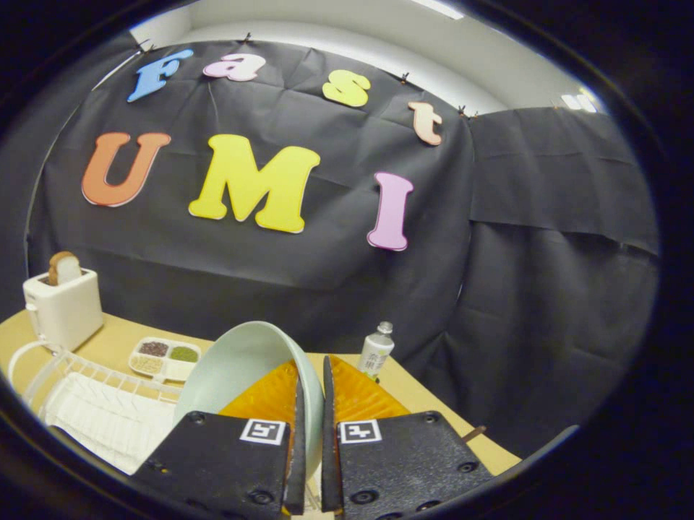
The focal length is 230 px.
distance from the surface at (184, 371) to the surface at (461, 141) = 1397 mm
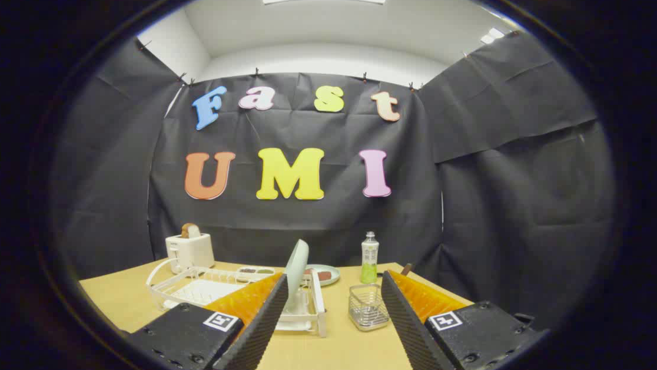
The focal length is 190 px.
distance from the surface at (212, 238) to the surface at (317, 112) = 987 mm
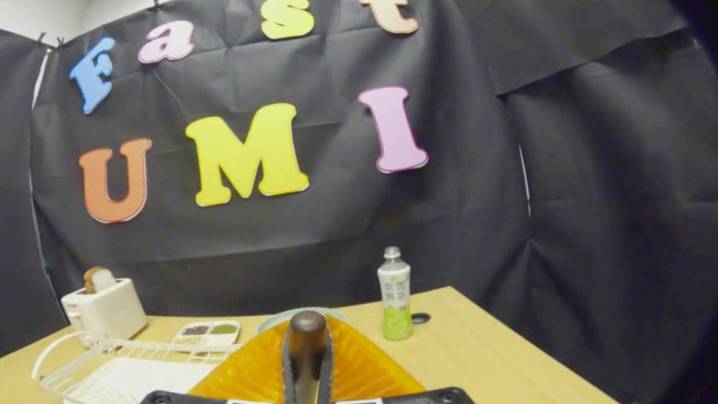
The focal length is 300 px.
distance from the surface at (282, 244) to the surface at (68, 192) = 796 mm
